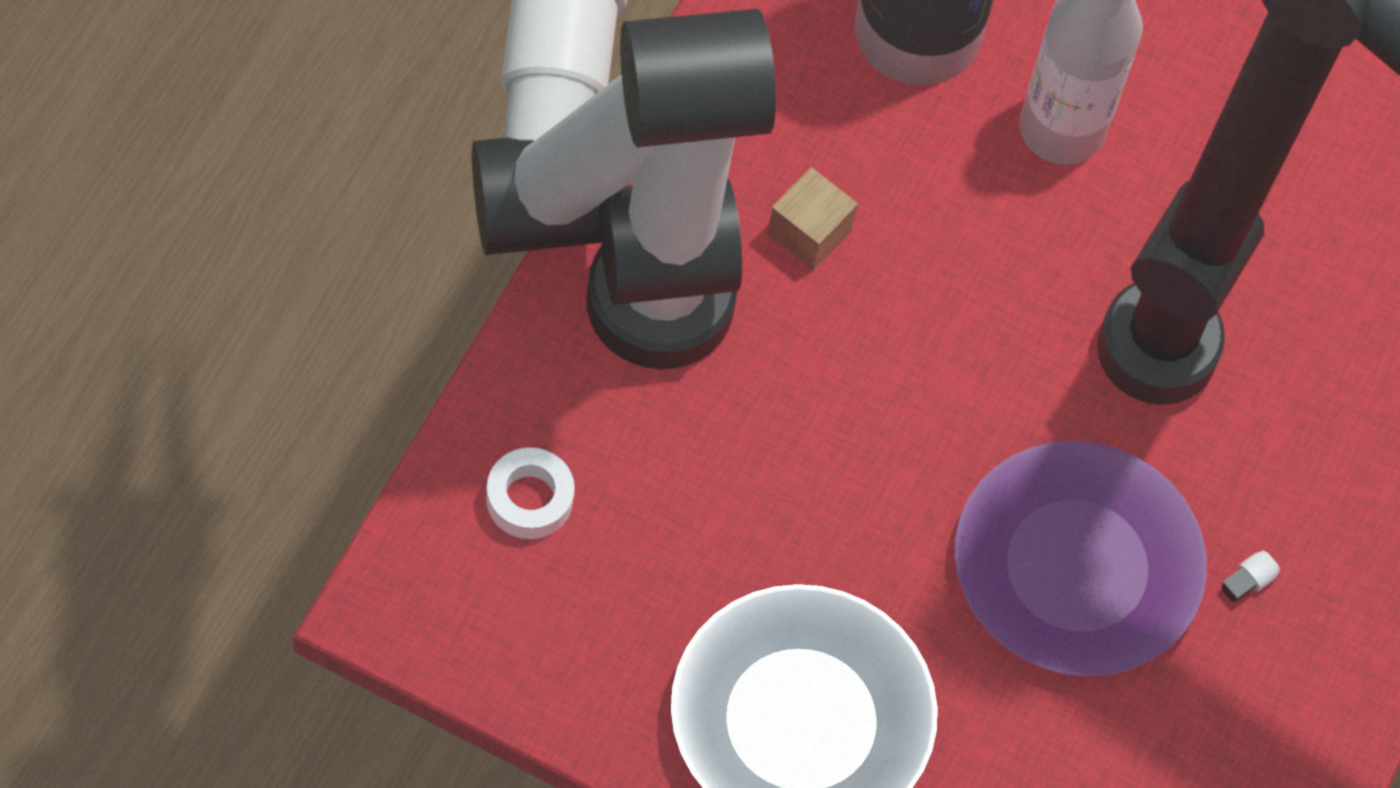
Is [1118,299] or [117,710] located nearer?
[1118,299]

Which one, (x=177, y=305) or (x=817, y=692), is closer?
(x=817, y=692)

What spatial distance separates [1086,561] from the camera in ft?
8.835

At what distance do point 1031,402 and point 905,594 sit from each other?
6.40 inches

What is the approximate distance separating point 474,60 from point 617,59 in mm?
124

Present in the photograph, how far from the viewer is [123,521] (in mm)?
3414

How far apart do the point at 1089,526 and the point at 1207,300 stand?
0.610 feet

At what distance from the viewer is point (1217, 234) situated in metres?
2.556

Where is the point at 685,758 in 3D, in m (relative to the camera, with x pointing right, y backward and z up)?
(-0.009, -2.596, -0.226)

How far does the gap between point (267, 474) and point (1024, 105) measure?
2.929 ft

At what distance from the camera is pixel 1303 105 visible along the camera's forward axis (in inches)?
94.74

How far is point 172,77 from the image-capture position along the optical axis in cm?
358.9

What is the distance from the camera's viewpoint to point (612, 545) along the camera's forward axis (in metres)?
2.677

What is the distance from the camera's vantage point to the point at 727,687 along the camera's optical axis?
2636 mm

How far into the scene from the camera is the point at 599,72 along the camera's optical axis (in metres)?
2.722

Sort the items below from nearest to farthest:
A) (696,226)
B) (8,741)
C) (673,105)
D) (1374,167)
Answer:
(673,105), (696,226), (1374,167), (8,741)

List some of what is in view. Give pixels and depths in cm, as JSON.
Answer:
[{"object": "block", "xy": [812, 219], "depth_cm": 274.1}, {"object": "plug", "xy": [1250, 576], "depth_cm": 268.7}]

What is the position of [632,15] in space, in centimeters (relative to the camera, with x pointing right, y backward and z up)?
(-5.9, -364.9, 33.0)
